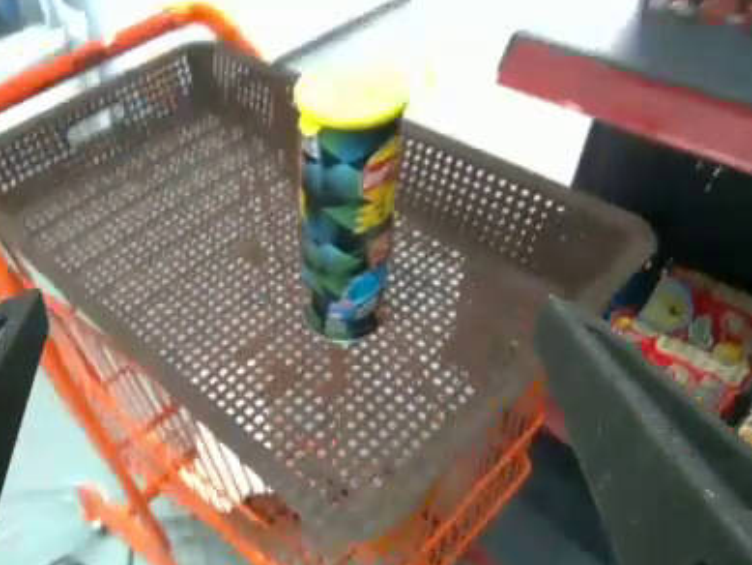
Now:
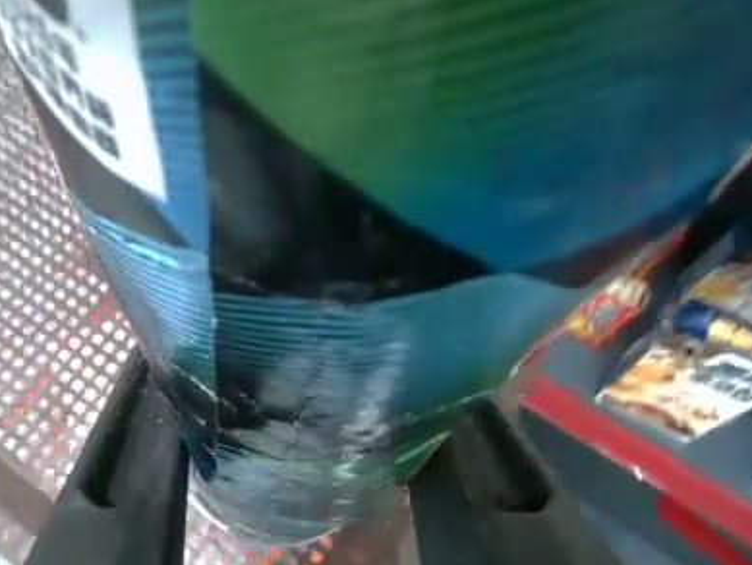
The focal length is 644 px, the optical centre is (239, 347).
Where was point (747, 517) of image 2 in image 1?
out of view
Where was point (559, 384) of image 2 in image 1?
hidden
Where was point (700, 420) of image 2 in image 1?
out of view
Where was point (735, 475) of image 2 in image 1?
out of view
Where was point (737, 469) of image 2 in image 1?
out of view
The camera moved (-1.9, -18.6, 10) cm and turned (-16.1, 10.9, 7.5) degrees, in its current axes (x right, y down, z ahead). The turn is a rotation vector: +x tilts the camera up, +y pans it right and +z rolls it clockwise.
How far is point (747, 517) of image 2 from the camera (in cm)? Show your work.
Same point in image 1: out of view, so can't triangulate
Depth: about 69.6 cm
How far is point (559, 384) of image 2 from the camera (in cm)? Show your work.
Same point in image 1: hidden, so can't triangulate
Depth: about 72.6 cm
